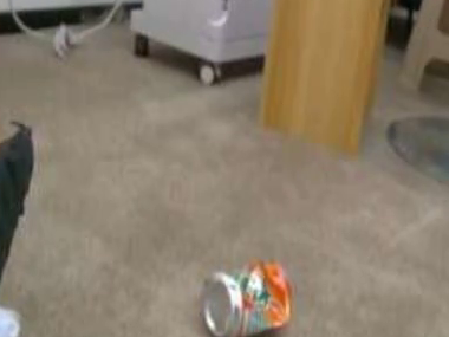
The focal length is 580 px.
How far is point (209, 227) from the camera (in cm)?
85.0
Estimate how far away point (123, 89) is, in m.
1.336
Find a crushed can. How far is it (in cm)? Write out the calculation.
Pixel: (247, 302)
Edges: (203, 313), (291, 290)
Size in pixels = √((291 - 203)² + (313 - 290)²) = 91 px
True size ≈ 10.3 cm
Distance = focal length × true size / size in pixels = 580 × 10.3 / 91 = 65.6 cm
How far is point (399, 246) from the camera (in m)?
0.891
